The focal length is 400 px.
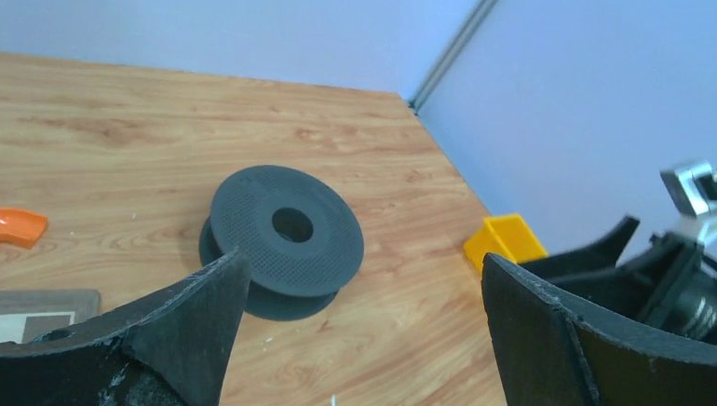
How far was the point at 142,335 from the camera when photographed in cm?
7.8

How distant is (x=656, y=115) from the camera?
70.0cm

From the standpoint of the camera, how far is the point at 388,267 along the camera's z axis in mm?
627

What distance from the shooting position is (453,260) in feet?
2.357

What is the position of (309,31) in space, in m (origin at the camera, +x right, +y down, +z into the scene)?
(-0.091, -0.324, 0.767)

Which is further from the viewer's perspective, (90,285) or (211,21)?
(211,21)

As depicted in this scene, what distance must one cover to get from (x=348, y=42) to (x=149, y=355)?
837 millimetres

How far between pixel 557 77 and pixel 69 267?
0.880 metres

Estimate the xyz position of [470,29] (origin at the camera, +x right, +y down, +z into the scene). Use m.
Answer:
(0.265, -0.409, 0.947)

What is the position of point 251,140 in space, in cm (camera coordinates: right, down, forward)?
(-17.5, -10.3, 66.9)

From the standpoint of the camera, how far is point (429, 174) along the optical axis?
0.867 m

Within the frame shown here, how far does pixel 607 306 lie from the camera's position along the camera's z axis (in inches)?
11.25

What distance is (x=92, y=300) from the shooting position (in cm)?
38.1

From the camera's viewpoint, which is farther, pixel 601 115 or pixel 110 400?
pixel 601 115

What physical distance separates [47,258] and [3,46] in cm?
33.8

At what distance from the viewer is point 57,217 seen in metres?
0.442

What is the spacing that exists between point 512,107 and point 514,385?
2.915 feet

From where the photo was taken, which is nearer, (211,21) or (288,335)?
(288,335)

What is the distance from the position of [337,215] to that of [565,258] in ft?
0.940

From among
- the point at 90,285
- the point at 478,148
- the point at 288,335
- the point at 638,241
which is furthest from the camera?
the point at 478,148

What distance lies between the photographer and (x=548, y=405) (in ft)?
0.298

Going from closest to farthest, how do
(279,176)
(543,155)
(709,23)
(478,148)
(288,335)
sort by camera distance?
1. (288,335)
2. (279,176)
3. (709,23)
4. (543,155)
5. (478,148)

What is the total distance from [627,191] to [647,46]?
10.26 inches
